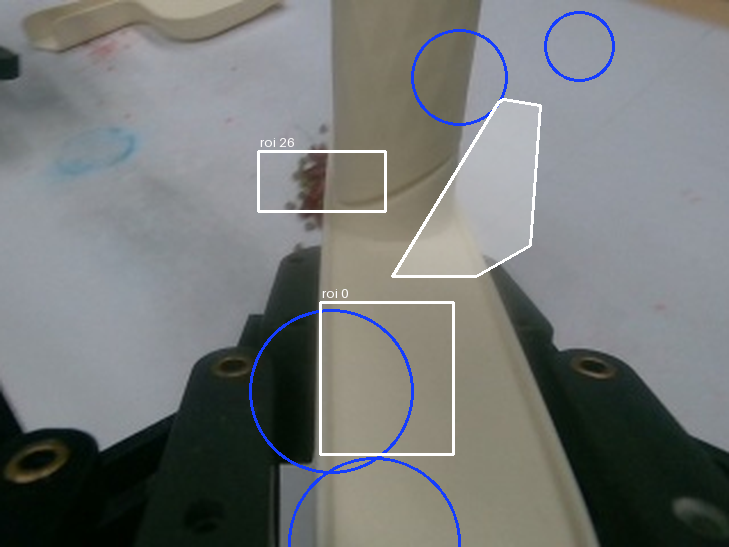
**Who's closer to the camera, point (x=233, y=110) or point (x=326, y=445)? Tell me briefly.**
It's point (x=326, y=445).

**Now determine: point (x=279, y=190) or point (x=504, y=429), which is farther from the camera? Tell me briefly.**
Point (x=279, y=190) is the farther one.

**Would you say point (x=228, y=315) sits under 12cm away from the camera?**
No.

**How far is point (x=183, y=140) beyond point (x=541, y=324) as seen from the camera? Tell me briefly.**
Looks like 22.5cm.

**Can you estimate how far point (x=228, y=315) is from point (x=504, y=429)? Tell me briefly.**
~18.1cm

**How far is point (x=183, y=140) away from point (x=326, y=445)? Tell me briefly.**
Straight line: 28.7cm.

